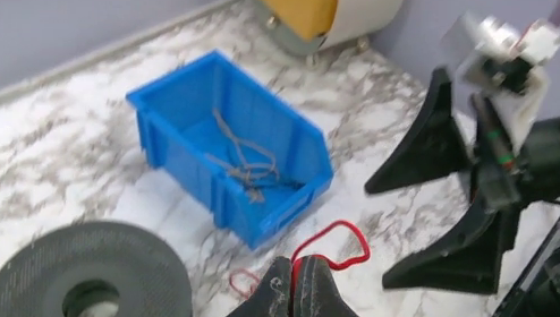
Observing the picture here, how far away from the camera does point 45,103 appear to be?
29.96 inches

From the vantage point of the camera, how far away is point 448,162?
0.393m

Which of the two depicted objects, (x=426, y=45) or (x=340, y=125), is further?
(x=426, y=45)

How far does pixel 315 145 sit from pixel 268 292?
1.788ft

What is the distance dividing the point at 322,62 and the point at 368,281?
43.8 centimetres

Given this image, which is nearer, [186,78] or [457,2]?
[186,78]

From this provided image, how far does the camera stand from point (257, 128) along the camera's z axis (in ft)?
2.352

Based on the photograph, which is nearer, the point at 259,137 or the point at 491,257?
the point at 491,257

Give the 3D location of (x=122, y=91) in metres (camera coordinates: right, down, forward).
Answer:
(-0.240, -0.102, 0.798)

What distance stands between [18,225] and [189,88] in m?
0.277

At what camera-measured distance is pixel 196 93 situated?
28.37 inches

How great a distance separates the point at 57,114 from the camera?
2.463 feet

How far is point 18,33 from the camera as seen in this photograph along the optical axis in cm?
74.1

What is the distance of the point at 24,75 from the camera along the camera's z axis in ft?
2.570

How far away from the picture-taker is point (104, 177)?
68.9cm

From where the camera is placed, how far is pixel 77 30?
80.5 cm

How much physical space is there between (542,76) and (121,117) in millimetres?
625

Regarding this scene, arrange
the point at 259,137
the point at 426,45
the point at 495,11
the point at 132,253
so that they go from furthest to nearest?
the point at 426,45, the point at 495,11, the point at 259,137, the point at 132,253

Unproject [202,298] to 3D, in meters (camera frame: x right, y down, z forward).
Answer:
(-0.093, 0.170, 0.591)

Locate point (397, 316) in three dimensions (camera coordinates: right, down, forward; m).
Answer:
(0.151, 0.203, 0.604)

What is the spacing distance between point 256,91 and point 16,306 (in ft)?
1.247

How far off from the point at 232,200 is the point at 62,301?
20.6 cm

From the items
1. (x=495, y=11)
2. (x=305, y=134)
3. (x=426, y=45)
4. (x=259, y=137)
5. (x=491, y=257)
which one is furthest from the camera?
(x=426, y=45)
